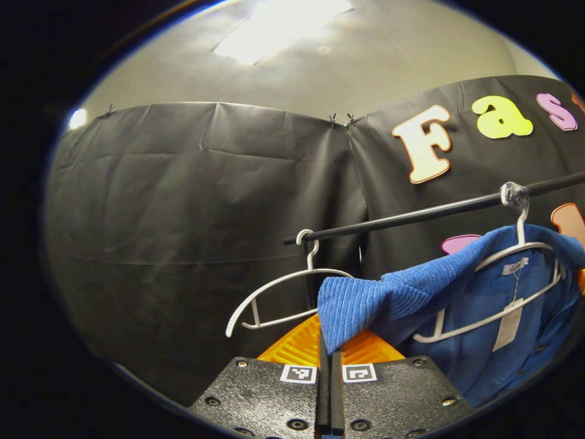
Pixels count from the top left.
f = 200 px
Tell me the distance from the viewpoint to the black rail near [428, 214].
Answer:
I'd say 20.4 centimetres.
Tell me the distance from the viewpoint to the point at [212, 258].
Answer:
I'd say 46.4 centimetres.
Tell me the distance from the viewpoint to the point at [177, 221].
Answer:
I'd say 45.1 centimetres.
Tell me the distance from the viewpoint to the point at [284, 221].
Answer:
I'd say 60.1 centimetres.
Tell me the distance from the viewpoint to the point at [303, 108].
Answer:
I'd say 89.4 centimetres.
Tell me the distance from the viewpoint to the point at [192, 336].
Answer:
I'd say 36.7 centimetres.
